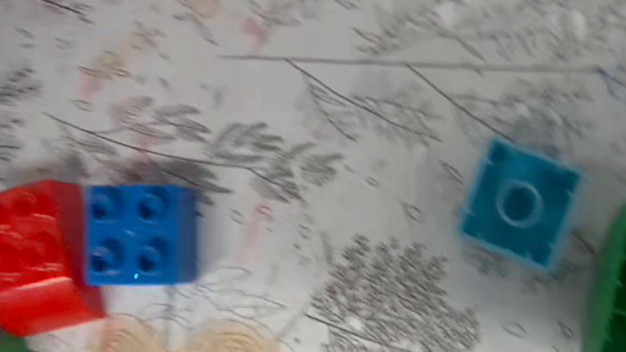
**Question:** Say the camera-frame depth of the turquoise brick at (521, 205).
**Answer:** 189 millimetres

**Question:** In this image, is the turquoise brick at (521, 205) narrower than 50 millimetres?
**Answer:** Yes

